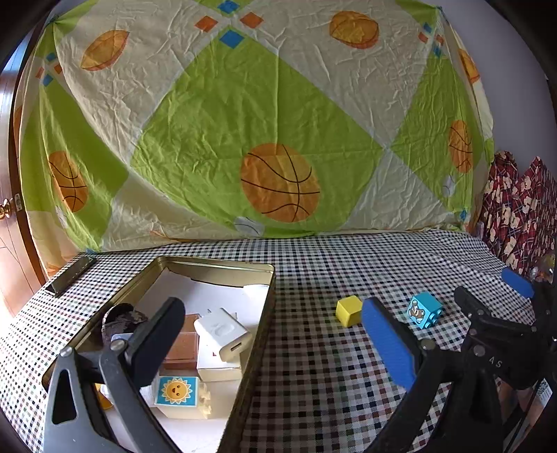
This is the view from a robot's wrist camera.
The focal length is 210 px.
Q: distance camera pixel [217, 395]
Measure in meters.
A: 0.154 meters
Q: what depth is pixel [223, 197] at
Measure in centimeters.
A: 40.1 centimeters
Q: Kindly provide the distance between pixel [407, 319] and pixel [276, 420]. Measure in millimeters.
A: 213 millimeters
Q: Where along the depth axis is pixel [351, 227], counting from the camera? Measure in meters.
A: 0.464 meters
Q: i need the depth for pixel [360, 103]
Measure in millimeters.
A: 345 millimeters
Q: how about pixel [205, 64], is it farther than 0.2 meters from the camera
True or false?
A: true
